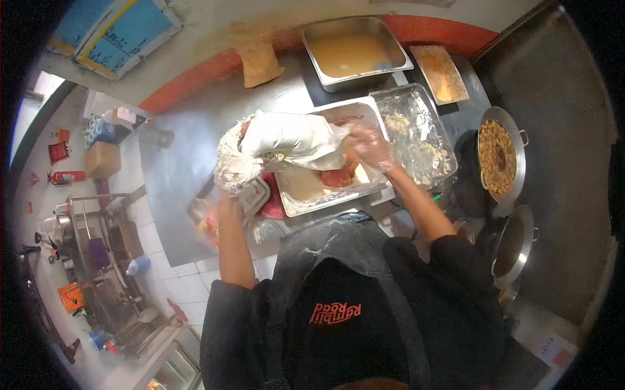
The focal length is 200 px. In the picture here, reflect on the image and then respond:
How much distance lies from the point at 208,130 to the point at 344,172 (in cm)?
53.4

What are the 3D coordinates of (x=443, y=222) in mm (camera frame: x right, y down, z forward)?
(269, 68, 365)

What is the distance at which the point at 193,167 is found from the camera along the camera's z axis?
0.656 meters

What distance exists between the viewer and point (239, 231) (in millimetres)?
372

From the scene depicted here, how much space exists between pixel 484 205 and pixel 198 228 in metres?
1.409

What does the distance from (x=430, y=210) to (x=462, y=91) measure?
87.8 centimetres

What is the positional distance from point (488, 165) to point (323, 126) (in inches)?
33.98

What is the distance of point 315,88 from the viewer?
65.1 cm

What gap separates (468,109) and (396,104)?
677 millimetres

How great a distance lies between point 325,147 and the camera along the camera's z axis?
392mm

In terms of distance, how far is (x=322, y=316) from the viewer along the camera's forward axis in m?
0.207

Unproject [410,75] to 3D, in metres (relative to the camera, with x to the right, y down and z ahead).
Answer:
(0.454, -0.561, 0.792)

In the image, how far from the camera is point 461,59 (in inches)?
31.98

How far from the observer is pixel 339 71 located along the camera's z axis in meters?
0.625

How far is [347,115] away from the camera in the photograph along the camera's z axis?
2.037 feet

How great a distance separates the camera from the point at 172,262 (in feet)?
2.098

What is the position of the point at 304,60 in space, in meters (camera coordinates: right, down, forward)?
(-0.049, -0.480, 0.631)

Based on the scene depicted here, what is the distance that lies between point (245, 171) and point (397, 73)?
69.5 centimetres
